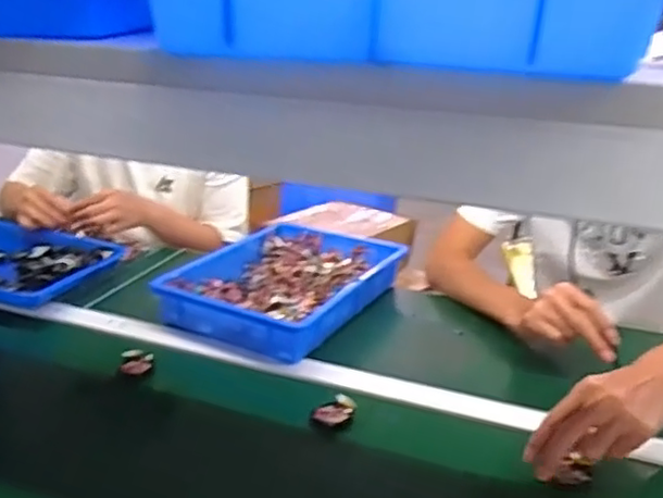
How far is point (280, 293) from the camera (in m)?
1.023
